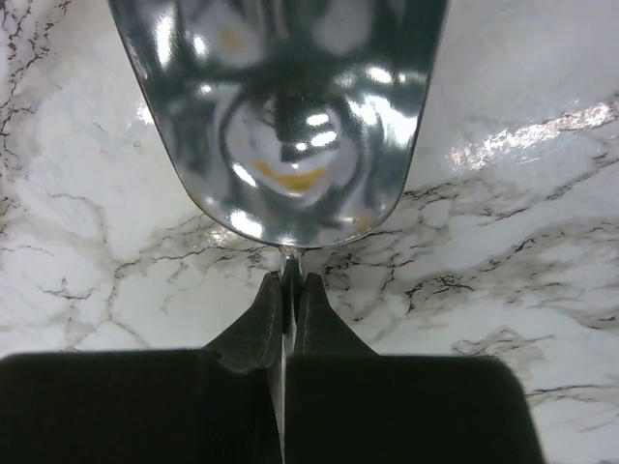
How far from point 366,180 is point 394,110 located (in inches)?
0.86

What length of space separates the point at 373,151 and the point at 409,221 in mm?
32

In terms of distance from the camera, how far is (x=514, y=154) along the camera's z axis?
0.116 metres

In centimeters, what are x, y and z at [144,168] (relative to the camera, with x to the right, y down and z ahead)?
(-6.4, -2.5, 14.5)

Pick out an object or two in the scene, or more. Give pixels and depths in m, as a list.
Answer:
- silver scoop [285, 106]: 0.112 m

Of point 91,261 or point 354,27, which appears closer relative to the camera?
point 354,27

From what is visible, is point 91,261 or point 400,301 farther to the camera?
point 91,261

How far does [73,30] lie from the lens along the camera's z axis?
12.6cm

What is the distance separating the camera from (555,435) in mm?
164

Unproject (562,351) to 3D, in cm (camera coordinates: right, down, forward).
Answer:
(9.6, 4.5, 14.4)

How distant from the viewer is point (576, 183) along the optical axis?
116mm

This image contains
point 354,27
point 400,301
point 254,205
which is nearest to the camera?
point 354,27

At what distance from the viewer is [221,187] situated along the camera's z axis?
0.396ft

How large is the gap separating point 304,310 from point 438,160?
0.210 ft

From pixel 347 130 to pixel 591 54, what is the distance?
0.222 ft

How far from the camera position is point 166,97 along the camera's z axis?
109 millimetres

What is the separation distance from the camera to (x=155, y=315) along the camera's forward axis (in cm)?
18.2

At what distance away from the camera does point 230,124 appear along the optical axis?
113 millimetres
